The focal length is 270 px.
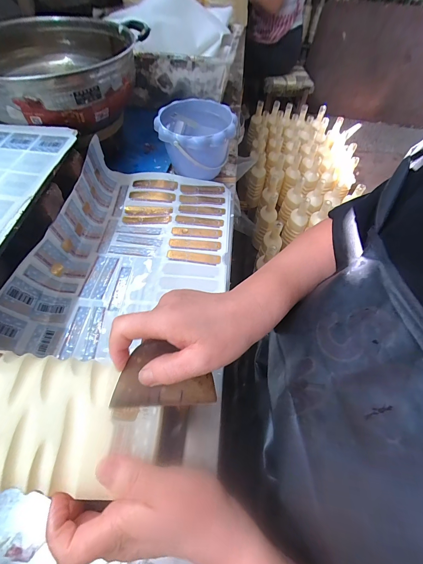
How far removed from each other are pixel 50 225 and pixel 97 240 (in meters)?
0.095

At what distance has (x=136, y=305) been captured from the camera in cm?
40.8

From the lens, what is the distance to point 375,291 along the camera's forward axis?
0.199m

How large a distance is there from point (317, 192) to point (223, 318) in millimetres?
1066

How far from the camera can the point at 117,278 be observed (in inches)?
17.29

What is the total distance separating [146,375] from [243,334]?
8.8 cm

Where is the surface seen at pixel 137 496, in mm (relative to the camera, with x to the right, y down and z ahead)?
(-53, 154, 192)

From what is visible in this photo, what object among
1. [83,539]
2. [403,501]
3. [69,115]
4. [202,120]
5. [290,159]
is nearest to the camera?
[403,501]

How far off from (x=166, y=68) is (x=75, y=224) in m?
0.456

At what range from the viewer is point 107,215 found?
1.692 ft

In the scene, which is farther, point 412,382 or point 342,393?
point 342,393

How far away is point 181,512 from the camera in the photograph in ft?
0.622

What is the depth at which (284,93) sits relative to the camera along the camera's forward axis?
5.492ft

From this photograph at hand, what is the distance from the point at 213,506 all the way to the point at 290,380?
11.1cm

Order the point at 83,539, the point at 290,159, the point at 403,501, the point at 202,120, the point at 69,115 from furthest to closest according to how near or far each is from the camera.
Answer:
1. the point at 290,159
2. the point at 202,120
3. the point at 69,115
4. the point at 83,539
5. the point at 403,501

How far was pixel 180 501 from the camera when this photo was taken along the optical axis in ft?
0.634

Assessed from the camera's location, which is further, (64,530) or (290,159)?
(290,159)

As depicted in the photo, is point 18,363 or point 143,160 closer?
point 18,363

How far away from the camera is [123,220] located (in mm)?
510

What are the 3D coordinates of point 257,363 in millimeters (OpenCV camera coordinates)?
(57, 101, 332)

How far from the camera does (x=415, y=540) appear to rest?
0.478 ft

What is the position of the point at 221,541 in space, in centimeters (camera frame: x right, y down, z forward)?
(0.7, 18.3, 18.9)

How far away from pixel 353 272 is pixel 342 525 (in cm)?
17.6
